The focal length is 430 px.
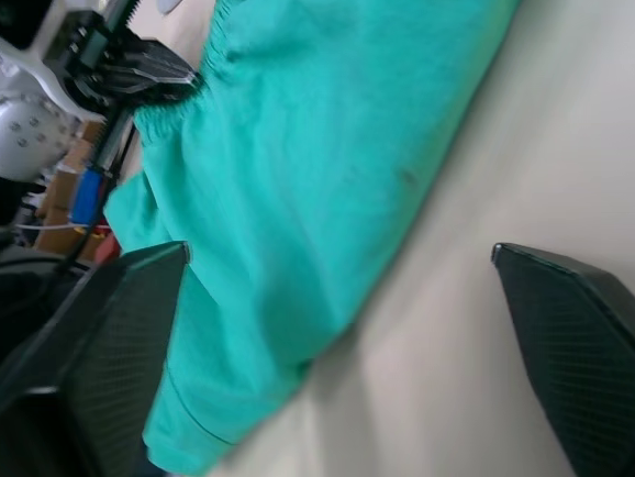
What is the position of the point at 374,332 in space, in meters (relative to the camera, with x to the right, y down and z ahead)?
(0.017, 0.028, 0.128)

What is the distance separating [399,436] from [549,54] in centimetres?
10.3

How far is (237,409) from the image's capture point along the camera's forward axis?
0.479 ft

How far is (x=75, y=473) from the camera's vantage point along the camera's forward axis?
0.06 metres

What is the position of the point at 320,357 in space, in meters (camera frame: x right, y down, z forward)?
(0.001, 0.040, 0.144)

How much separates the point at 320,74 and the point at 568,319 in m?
0.09

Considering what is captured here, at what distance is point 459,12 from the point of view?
101mm

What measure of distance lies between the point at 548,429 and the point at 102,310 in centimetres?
8.4

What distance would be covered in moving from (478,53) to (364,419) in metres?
0.10

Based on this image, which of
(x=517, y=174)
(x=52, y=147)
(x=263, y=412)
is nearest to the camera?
(x=517, y=174)

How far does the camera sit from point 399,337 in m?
0.12

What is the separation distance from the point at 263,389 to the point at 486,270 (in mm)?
78

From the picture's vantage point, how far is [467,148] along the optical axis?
0.368 ft

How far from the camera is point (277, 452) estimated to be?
15.4 cm

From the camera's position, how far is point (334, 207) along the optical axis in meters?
0.12

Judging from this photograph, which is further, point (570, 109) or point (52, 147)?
point (52, 147)

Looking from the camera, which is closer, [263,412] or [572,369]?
[572,369]

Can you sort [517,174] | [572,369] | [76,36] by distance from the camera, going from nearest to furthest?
[572,369]
[517,174]
[76,36]

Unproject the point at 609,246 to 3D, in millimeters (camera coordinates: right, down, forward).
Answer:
(57, 2, 83)

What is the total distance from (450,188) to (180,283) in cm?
7.2

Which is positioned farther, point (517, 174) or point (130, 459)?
point (517, 174)

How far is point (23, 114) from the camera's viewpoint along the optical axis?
0.28 m

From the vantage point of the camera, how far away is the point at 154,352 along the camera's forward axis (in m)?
0.08
